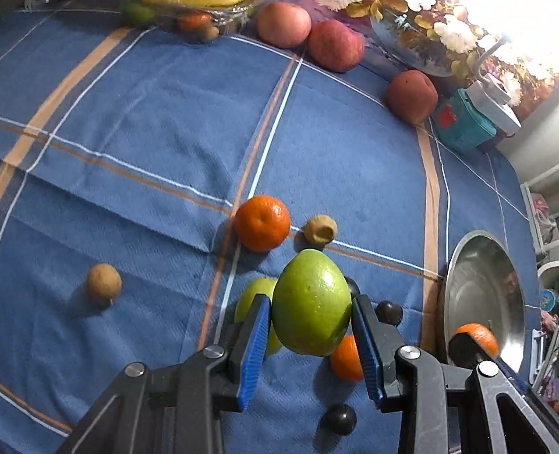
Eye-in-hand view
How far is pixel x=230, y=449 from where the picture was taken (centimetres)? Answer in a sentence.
Its depth is about 13.7 centimeters.
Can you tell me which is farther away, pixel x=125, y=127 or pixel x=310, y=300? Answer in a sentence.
My answer is pixel x=125, y=127.
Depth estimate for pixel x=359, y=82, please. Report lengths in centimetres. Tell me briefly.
33.0 centimeters or so.
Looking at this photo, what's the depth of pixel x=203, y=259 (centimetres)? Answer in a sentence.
It's about 18.2 centimeters away.
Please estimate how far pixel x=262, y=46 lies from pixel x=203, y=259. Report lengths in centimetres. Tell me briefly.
27.2 centimeters or so.
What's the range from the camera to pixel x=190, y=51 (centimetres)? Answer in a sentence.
That's 24.4 centimeters.
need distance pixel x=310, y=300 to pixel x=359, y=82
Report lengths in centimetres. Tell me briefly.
Looks like 33.8 centimeters.
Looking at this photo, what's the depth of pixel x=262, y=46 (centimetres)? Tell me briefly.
Maybe 28.5 centimeters.
